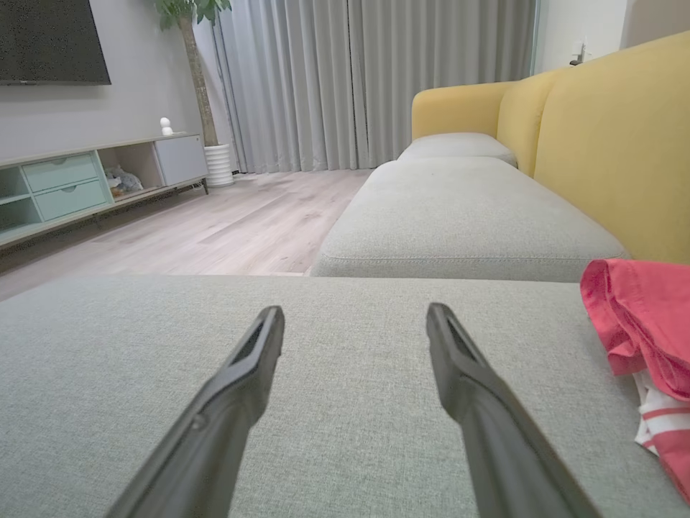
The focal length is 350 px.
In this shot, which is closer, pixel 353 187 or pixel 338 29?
pixel 353 187

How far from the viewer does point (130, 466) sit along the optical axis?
20.6 centimetres

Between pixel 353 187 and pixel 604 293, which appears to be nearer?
pixel 604 293

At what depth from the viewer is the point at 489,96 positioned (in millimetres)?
2421

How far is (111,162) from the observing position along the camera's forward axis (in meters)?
2.53

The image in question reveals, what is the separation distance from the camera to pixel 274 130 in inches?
149.82

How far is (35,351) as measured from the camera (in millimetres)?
336

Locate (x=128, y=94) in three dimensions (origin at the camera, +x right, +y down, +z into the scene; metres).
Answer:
(-1.581, -1.197, 2.665)

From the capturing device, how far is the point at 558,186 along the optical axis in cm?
108.2

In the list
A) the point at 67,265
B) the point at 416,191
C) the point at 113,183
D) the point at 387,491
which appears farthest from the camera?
the point at 113,183

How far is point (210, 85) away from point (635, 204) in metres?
3.83

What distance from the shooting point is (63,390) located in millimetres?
277

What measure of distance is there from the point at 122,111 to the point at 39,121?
0.62m

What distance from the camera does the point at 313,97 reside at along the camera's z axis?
3.59m

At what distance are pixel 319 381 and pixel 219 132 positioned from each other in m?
3.87

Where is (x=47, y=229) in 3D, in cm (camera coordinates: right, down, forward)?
(-152.3, -14.9, 181.1)

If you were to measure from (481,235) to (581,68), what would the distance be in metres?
0.85

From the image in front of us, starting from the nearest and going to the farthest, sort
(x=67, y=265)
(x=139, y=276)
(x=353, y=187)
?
(x=139, y=276) < (x=67, y=265) < (x=353, y=187)

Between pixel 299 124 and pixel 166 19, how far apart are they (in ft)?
4.46

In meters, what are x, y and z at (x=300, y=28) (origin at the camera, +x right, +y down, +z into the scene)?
(-0.404, -2.112, 3.397)

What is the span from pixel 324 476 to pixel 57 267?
6.619 feet

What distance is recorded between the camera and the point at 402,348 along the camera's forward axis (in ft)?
0.93

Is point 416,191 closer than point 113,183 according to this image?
Yes
